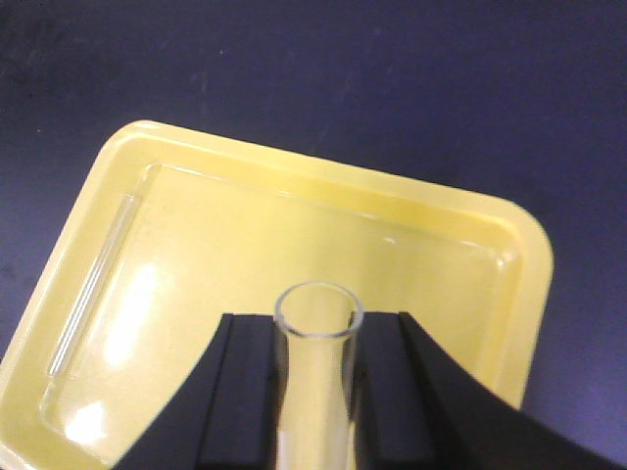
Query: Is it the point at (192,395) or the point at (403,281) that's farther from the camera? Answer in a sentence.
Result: The point at (403,281), it's more distant.
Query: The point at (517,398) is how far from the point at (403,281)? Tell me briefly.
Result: Around 3.6 in, point to point.
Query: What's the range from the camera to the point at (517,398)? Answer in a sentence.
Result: I'd say 9.4 in.
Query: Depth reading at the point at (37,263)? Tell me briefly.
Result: 16.2 in, roughly.
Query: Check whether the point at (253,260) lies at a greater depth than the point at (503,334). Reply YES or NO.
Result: YES.
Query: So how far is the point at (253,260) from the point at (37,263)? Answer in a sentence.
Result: They're about 7.9 in apart.
